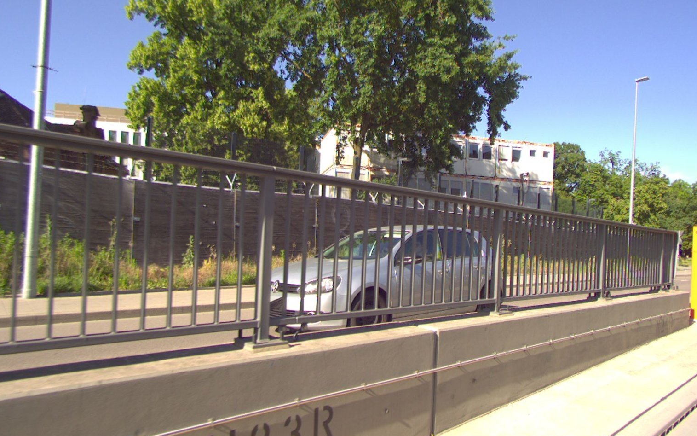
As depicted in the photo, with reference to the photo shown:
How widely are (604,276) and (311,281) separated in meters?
3.74

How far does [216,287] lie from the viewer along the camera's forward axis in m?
9.59

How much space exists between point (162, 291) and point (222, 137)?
2613cm

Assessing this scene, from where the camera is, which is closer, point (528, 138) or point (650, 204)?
point (528, 138)

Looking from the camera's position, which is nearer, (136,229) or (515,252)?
(515,252)

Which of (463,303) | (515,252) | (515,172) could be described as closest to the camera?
(515,252)

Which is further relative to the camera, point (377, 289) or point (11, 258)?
point (11, 258)

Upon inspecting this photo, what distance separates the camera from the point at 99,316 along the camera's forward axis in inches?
263

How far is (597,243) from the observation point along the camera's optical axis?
5.71 metres

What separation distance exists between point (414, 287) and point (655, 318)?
361 cm

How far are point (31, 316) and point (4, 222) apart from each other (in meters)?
3.57

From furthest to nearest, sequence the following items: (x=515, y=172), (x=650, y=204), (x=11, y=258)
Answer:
(x=650, y=204)
(x=515, y=172)
(x=11, y=258)

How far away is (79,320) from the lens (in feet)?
21.0

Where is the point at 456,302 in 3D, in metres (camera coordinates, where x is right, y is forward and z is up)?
(1.52, 6.39, -1.15)

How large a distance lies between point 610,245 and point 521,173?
29.9 metres

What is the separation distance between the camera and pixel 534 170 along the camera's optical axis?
34717mm

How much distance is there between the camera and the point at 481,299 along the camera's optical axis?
6.78 metres

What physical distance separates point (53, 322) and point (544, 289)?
6.25 metres

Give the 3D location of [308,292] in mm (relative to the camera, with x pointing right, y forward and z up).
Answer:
(-478, 5430, -855)

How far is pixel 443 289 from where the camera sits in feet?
20.2

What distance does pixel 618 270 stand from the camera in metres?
6.11

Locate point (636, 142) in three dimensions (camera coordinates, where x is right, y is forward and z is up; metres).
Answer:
(15.62, 24.80, 3.96)

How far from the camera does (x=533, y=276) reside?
463 centimetres
